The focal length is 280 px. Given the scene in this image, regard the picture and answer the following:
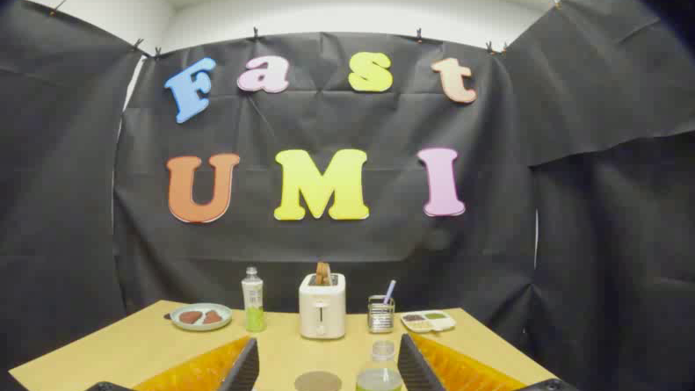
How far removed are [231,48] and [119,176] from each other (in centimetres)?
84.7

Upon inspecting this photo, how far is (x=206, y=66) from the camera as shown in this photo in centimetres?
107.5

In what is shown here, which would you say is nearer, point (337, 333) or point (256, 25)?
point (337, 333)

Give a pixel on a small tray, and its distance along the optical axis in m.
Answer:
(428, 321), 0.734 m

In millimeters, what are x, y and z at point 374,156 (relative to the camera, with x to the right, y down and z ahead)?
(102, -167, 1051)

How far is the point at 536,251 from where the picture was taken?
964 millimetres

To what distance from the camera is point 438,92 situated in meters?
1.11

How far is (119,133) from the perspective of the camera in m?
0.94

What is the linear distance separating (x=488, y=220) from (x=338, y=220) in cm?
58.5

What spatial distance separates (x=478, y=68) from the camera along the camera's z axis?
1.13 metres

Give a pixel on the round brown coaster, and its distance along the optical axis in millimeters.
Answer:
(318,383), 420 millimeters

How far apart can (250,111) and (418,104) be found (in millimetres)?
676

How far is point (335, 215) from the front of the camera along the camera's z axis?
1.00 meters

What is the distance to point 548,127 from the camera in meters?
0.88

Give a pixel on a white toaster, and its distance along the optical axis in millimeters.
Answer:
(322,304), 657 millimeters

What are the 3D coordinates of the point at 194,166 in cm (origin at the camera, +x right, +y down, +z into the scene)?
(-59.5, -14.6, 99.5)

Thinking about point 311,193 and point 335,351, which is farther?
point 311,193

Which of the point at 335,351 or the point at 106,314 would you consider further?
the point at 106,314

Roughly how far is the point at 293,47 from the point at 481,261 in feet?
4.30

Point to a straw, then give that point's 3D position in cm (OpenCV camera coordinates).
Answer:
(390, 289), at (13.2, 31.8, 79.5)

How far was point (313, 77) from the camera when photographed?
1088mm
